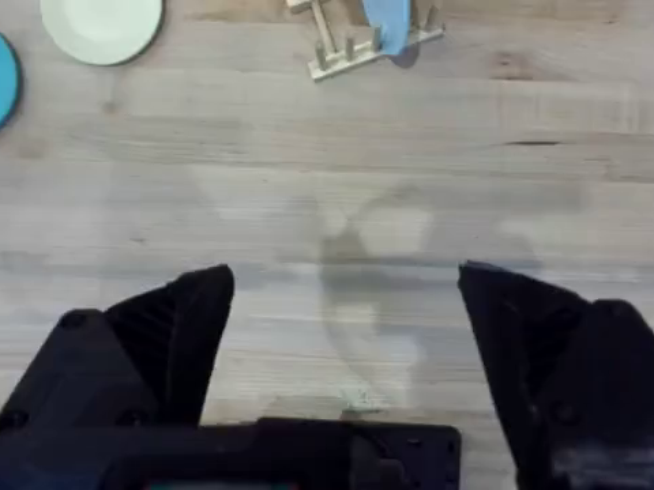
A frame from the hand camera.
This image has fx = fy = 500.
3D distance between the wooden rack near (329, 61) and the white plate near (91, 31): 23 centimetres
